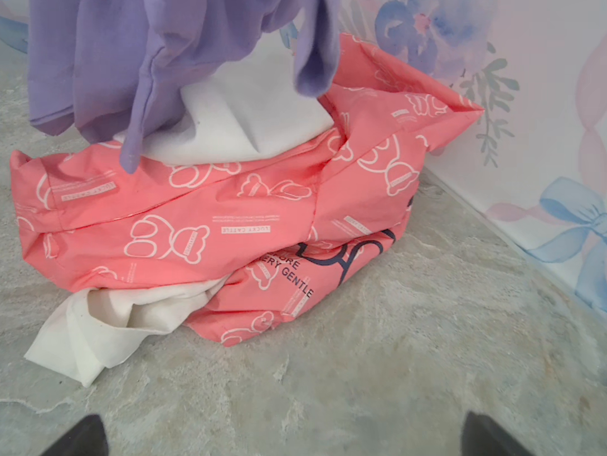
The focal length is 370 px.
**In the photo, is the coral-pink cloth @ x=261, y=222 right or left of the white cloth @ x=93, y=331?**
Right.

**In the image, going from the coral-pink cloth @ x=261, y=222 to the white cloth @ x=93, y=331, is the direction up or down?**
Down.

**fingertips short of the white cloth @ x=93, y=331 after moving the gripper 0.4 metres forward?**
No.

